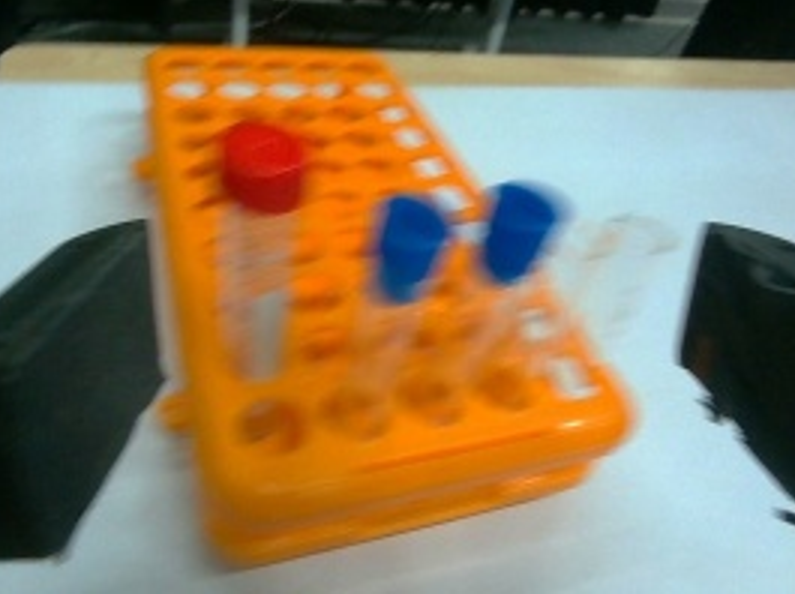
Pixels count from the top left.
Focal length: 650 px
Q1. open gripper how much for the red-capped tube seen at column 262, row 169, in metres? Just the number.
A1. 0.016

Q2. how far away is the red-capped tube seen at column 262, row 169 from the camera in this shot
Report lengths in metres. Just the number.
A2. 0.131

